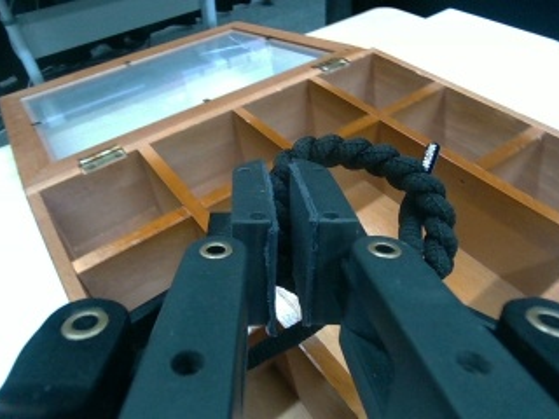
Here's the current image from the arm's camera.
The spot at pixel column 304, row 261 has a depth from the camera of 0.090 m.
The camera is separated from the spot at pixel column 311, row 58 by 0.311 m.
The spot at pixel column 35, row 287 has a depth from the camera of 0.209 m.
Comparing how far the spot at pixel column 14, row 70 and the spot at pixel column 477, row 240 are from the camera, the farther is the spot at pixel column 14, row 70.
